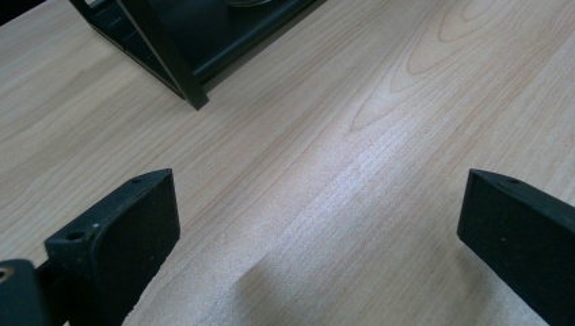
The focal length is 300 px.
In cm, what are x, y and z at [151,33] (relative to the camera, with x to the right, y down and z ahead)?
(-6.4, -6.1, 13.8)

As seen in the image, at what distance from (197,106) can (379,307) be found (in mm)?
140

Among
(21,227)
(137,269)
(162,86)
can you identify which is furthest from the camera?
(162,86)

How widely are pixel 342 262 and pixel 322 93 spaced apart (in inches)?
3.54

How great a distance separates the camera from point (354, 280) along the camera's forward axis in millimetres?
102

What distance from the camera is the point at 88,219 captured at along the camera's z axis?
2.54 inches

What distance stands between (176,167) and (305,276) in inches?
3.46

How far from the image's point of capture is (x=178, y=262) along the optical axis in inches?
4.82

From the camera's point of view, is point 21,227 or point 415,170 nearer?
point 415,170

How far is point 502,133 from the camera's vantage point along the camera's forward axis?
119 millimetres

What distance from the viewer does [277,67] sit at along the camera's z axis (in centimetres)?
18.1

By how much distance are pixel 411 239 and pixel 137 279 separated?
88 millimetres

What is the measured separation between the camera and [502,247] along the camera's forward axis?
7.0 centimetres

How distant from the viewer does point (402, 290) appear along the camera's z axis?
0.097 meters

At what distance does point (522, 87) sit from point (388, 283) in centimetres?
10.6

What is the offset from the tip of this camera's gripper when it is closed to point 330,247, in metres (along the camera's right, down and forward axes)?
(0.006, 0.024, -0.003)

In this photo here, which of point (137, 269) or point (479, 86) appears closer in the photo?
point (137, 269)

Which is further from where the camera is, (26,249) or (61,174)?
(61,174)

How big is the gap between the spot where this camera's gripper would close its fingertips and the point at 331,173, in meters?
0.018

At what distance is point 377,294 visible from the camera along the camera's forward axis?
0.098 m

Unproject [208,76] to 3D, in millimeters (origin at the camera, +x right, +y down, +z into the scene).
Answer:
(-47, -51, 173)

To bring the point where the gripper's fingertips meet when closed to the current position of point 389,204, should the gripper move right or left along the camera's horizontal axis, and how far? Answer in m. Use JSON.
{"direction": "right", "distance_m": 0.030}

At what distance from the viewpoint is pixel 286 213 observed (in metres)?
0.123

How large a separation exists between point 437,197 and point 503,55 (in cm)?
8.7

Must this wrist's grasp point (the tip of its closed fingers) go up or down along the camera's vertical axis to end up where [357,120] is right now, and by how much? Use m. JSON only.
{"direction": "up", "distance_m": 0.028}

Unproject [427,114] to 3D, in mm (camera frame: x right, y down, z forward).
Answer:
(64, -22, 133)

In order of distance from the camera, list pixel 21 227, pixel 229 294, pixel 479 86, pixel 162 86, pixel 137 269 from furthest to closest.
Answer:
1. pixel 162 86
2. pixel 21 227
3. pixel 479 86
4. pixel 229 294
5. pixel 137 269
